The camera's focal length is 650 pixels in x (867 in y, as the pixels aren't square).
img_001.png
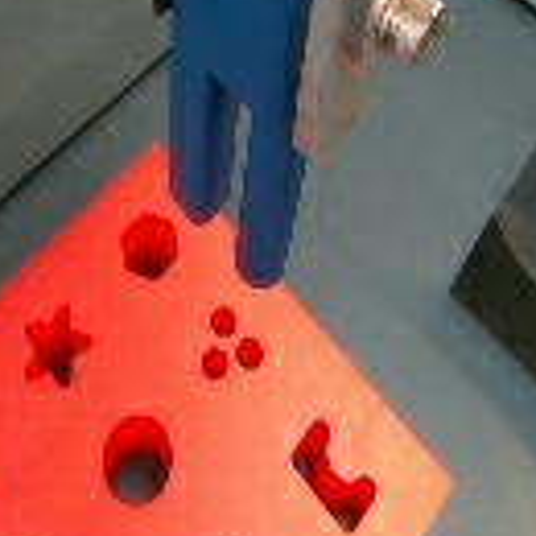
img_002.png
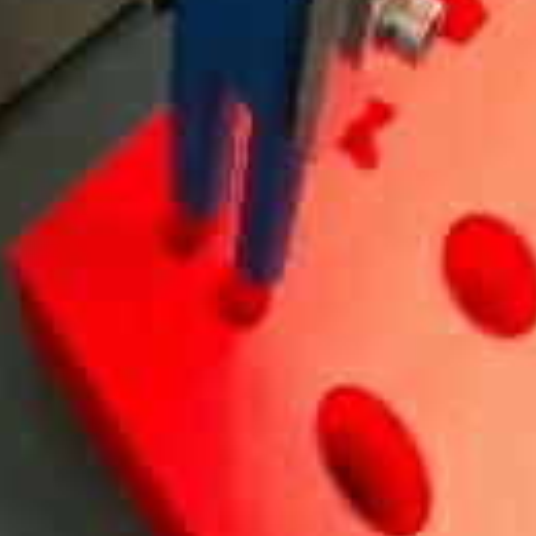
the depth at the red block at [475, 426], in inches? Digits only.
8.1

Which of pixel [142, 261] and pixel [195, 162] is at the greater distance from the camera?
pixel [142, 261]

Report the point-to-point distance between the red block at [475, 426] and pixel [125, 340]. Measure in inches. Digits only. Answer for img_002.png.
4.2

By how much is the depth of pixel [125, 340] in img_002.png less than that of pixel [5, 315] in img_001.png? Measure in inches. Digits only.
6.4

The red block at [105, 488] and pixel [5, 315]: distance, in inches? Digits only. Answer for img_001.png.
3.7

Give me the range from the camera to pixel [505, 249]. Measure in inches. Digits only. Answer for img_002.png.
9.5

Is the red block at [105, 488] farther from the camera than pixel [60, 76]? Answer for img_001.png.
Nope

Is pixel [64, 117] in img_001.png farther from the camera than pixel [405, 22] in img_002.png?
Yep

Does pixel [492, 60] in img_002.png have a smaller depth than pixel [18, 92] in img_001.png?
Yep

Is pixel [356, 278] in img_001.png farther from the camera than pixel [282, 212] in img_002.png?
Yep

